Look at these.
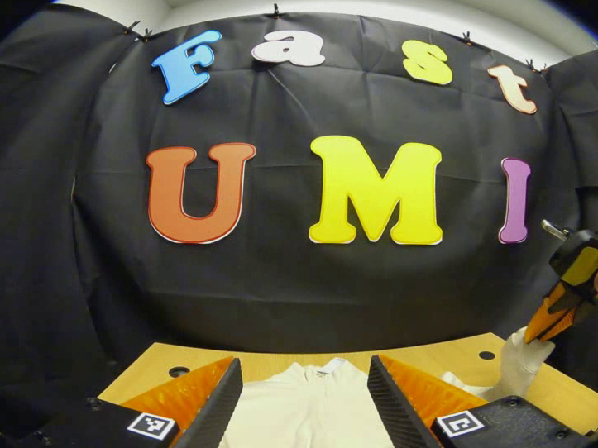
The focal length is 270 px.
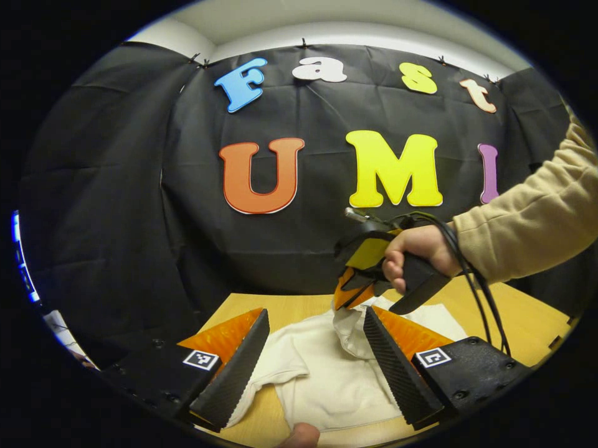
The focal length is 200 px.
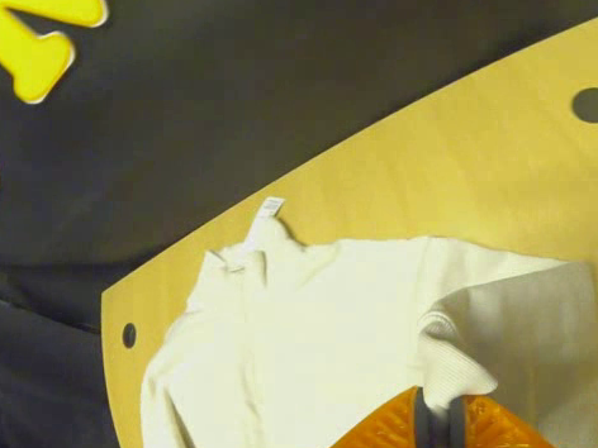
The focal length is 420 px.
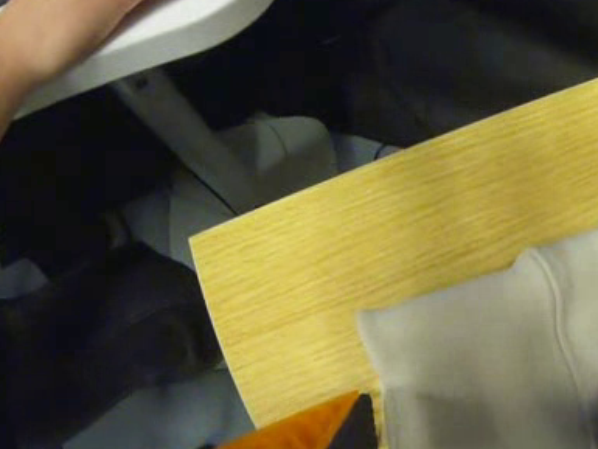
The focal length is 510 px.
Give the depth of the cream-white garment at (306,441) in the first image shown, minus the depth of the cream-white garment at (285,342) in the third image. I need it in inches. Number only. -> -7.0
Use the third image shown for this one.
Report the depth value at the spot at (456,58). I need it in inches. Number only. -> 17.3
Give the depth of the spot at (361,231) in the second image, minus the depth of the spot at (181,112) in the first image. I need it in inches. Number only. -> -18.0
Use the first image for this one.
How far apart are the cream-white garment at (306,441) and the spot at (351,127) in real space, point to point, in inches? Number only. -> 30.4
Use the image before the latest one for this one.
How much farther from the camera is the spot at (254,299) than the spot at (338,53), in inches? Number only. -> 3.5
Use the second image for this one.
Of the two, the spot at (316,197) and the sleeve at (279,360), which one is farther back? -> spot at (316,197)
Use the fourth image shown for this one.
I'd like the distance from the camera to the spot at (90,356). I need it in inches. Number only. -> 15.8
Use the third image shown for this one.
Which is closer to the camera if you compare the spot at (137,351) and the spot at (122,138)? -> spot at (122,138)
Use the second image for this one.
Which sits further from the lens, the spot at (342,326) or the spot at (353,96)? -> spot at (353,96)
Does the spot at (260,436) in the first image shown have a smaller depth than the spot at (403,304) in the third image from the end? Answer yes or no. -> No
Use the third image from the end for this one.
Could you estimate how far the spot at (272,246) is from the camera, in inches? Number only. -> 26.2
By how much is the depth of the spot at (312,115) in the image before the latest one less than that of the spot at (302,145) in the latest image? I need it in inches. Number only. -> 24.2
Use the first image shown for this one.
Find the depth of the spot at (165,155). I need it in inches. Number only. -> 25.4
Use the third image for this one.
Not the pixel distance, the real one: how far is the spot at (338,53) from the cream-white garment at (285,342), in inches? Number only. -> 14.9
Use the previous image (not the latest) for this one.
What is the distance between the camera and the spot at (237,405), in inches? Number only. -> 18.6
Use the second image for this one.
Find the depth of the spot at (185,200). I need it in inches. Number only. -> 25.8
